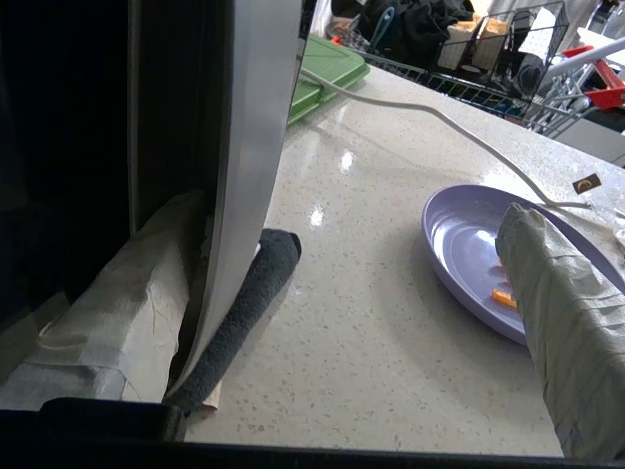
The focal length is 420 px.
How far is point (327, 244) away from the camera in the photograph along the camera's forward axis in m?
0.340

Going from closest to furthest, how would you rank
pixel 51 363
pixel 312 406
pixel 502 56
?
pixel 51 363, pixel 312 406, pixel 502 56

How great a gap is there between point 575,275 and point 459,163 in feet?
1.434

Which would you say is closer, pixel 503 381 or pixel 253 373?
pixel 253 373

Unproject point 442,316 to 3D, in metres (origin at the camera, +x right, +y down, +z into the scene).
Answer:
(0.098, 0.062, 0.317)

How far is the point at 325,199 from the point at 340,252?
0.066 metres

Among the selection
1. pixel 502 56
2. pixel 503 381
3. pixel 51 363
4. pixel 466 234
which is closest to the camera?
pixel 51 363

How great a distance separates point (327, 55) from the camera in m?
0.587

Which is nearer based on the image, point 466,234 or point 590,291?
point 590,291

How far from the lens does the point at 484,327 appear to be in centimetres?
32.1

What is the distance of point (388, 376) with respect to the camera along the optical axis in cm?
26.7

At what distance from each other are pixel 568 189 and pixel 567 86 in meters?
0.654

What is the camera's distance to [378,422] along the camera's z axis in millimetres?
243

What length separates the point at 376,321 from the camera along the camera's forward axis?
0.297m

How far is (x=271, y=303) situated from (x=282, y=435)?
0.087 metres

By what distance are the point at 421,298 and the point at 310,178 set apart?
0.502ft

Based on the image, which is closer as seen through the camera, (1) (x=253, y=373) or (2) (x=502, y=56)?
(1) (x=253, y=373)

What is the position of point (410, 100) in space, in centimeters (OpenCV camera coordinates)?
(14.2, -19.4, 61.0)

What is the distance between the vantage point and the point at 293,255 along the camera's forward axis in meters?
0.299

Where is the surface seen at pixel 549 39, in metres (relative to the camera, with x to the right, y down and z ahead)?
(0.543, -0.448, 0.958)

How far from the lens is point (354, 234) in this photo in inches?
14.10

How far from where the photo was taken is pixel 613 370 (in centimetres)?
7.5
